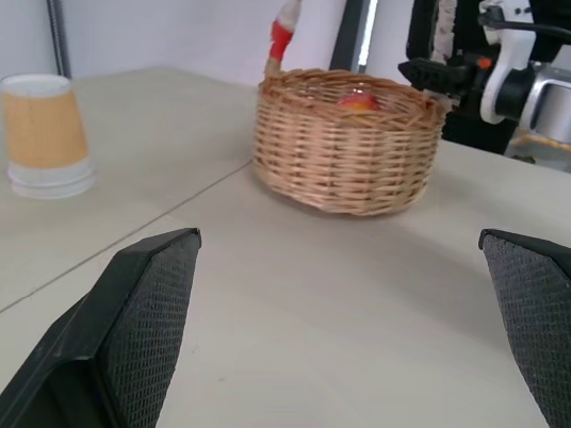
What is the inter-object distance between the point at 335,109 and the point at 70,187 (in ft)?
0.833

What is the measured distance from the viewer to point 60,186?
0.390m

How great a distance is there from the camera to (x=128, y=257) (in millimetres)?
78

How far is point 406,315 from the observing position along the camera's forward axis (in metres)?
0.301

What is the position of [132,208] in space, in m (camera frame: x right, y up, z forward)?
(-0.141, 0.005, 0.393)

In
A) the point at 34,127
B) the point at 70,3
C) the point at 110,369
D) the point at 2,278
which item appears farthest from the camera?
the point at 70,3

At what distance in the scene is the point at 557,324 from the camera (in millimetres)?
71

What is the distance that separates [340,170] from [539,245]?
0.298 m

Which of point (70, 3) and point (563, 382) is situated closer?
point (563, 382)

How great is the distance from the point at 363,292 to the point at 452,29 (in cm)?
26.7

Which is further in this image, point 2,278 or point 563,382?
point 2,278

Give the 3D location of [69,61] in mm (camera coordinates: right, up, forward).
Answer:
(-446, 317, 881)

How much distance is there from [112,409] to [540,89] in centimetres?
38.7

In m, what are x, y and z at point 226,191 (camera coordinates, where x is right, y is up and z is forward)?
(-0.060, 0.024, 0.435)

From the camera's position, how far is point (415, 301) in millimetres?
315

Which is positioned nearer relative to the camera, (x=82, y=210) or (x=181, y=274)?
(x=181, y=274)

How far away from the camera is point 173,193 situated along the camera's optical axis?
1.382 feet

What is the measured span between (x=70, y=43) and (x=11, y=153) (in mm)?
605

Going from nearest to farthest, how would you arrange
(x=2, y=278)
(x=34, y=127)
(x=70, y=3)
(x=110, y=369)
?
(x=110, y=369) < (x=2, y=278) < (x=34, y=127) < (x=70, y=3)

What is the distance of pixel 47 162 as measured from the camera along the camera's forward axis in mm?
378

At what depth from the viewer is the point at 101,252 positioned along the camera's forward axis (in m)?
0.333

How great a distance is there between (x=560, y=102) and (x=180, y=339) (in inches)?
14.44

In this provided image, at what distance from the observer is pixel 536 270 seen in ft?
0.254
